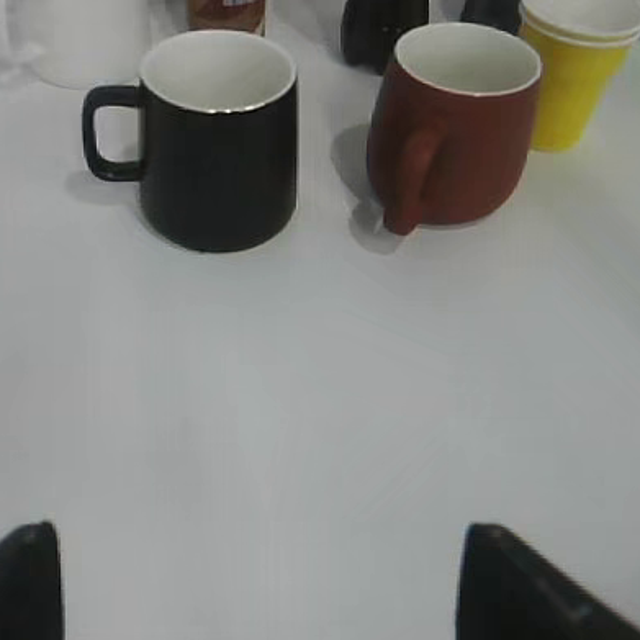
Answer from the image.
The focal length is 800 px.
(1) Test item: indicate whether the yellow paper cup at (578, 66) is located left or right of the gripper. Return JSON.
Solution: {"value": "right"}
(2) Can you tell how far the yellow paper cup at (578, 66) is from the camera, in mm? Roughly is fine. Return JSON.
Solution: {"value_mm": 466}
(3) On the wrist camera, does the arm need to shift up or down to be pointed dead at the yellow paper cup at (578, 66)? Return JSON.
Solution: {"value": "up"}
